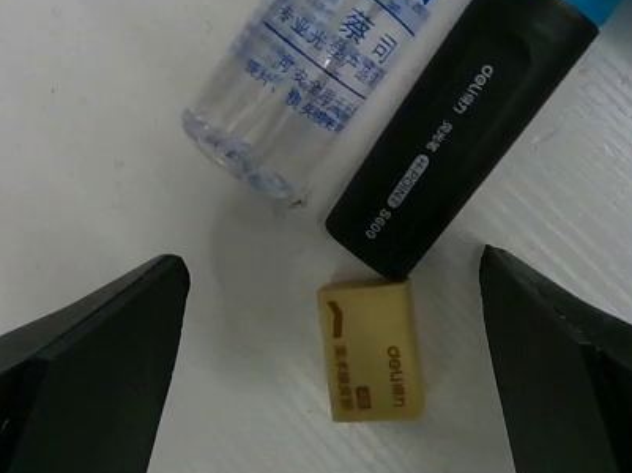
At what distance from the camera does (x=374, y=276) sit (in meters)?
0.158

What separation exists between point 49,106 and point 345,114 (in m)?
0.091

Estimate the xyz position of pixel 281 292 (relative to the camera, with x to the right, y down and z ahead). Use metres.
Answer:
(-0.009, 0.014, 0.165)

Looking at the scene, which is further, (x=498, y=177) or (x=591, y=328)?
(x=498, y=177)

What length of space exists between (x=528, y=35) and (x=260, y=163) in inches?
2.52

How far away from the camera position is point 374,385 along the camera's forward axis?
0.149 meters

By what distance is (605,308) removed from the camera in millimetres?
144

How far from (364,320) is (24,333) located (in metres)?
0.074

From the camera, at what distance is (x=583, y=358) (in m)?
0.083

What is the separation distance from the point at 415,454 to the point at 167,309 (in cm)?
7.3

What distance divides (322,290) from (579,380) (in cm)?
7.5

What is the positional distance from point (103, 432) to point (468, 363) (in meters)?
0.087

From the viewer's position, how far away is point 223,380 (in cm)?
17.3

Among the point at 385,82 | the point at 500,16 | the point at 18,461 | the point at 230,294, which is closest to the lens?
the point at 18,461

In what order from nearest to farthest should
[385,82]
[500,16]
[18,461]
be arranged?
[18,461] → [500,16] → [385,82]

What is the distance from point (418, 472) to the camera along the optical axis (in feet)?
0.531

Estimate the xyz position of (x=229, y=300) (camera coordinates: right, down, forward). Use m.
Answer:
(-0.023, 0.017, 0.170)

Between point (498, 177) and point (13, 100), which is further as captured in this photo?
point (13, 100)

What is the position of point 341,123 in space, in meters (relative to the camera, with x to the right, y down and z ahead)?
(0.006, -0.025, 0.137)

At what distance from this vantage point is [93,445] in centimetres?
10.2

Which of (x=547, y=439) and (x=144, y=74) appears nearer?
(x=547, y=439)

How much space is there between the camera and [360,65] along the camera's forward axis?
130mm

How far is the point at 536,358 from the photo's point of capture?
0.344ft
